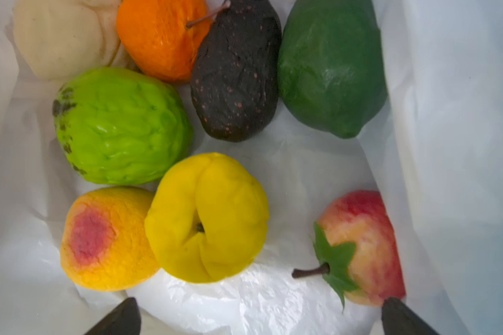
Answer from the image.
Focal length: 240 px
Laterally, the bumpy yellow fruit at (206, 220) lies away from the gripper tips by 2.5 centimeters to the left.
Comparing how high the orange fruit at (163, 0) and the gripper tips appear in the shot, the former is higher.
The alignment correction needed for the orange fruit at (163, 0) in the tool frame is 5.3 centimeters to the left and 10.6 centimeters up.
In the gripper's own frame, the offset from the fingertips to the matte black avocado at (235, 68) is 1.1 centimeters to the left, 7.4 centimeters up and 7.8 centimeters forward.
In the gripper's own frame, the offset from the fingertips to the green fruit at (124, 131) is 7.0 centimeters to the left, 4.6 centimeters up and 6.4 centimeters forward.
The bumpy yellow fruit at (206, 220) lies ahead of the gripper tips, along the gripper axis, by 3.7 centimeters.
